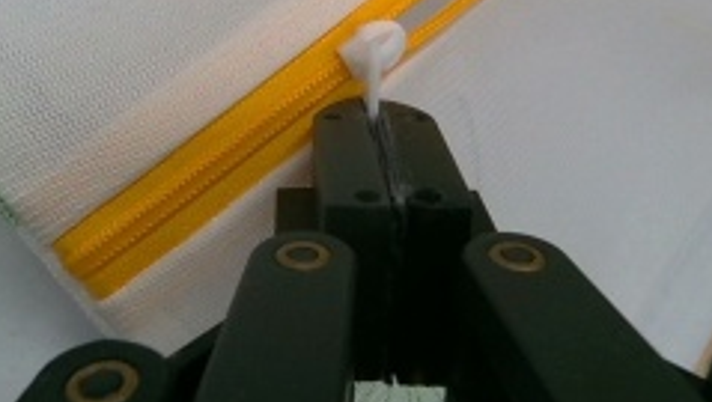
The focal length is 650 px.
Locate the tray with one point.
The camera can't see the tray from here.
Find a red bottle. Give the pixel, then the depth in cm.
I can't see the red bottle here.
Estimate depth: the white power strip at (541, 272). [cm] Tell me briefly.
This photo doesn't show any white power strip.
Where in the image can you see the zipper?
(269, 108)
